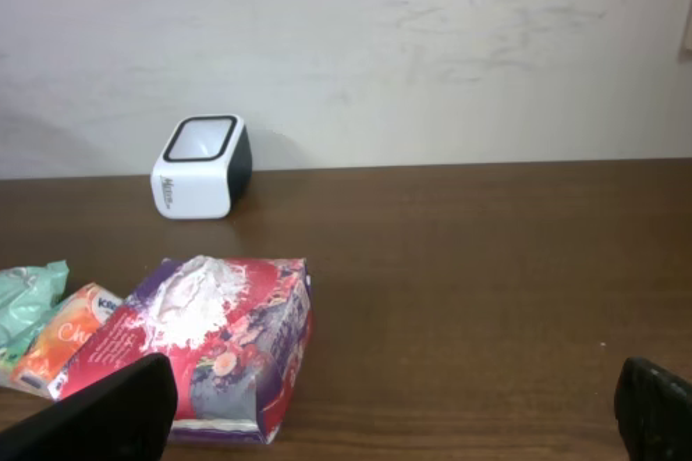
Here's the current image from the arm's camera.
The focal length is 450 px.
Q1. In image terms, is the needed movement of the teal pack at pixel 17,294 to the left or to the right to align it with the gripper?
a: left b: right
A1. b

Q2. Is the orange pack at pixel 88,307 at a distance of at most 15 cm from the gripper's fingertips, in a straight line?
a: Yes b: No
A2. b

